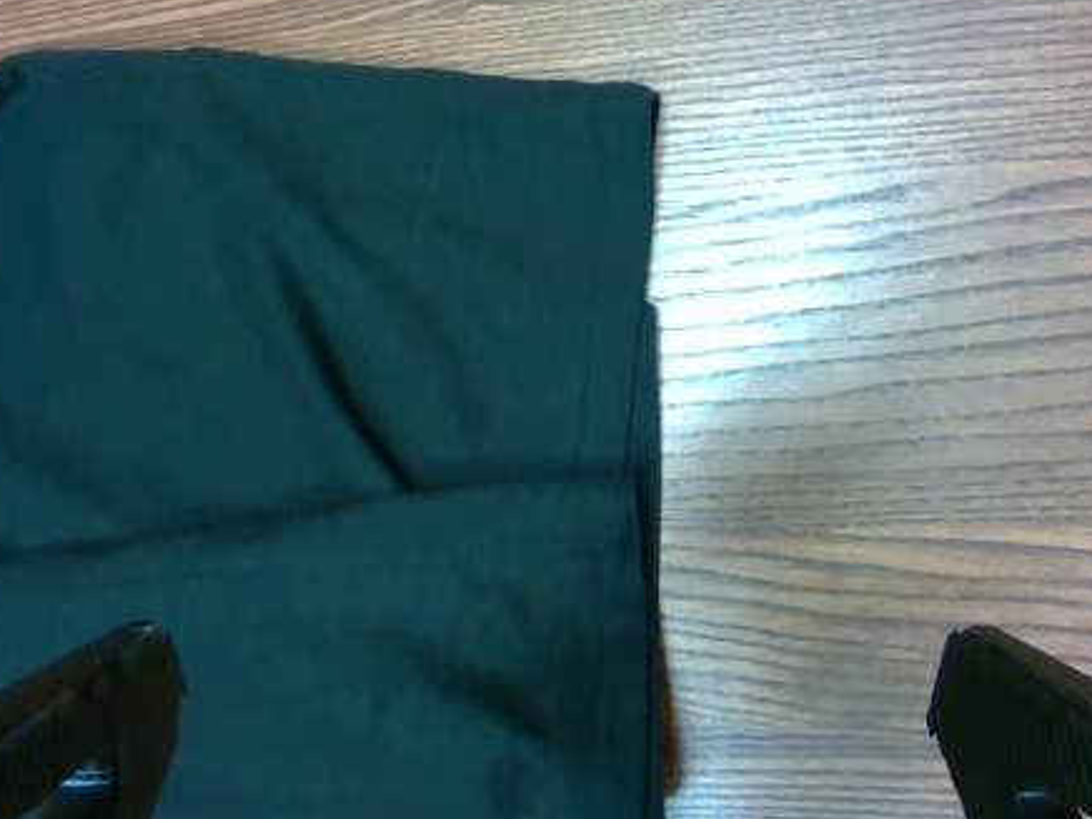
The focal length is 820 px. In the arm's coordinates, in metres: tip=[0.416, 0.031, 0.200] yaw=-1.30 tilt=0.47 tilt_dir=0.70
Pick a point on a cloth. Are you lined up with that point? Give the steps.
Cloth: at (209, 371)
Spot straight below the gripper: (676, 463)
Offset right in the image ≈ -0.194 m
Offset up in the image ≈ 0.032 m
Image right, in the arm's axes = (cos(yaw), sin(yaw)) = (cos(-1.30), sin(-1.30)) = (0.267, -0.964)
Image up, in the arm's axes = (-sin(yaw), cos(yaw)) = (0.964, 0.267)
Move = offset right * image right + offset up * image up = -0.194 * (0.267, -0.964) + 0.032 * (0.964, 0.267) = (-0.021, 0.196) m
Goal = tip + move = (0.416, 0.031) + (-0.021, 0.196) = (0.395, 0.227) m
Length of the move = sqrt((-0.021)^2 + 0.196^2) = 0.197 m
Lined up (within 0.02 m)? 0.197 >= 0.02, so no
